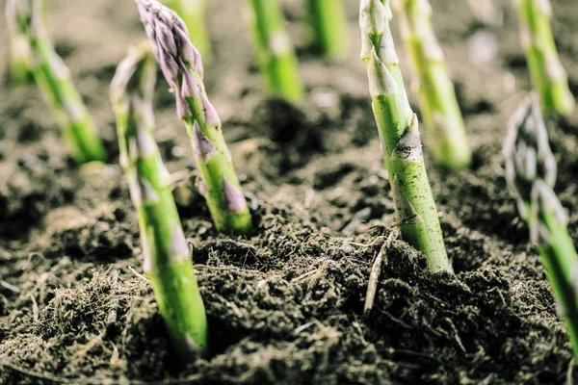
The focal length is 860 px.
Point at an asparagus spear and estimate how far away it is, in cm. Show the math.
Position in the image: (157, 205)
Edges: (125, 58), (189, 358)
Span in pixels = sqrt((189 - 125)^2 + (358 - 58)^2) = 307 px
Physical span: about 11.5 cm
Distance from the camera = focal length * physical span / span in pixels = 860 * 11.5 / 307 = 32.2 cm
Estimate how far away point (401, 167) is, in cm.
35.9
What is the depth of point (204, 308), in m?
0.344
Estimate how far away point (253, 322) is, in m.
0.338
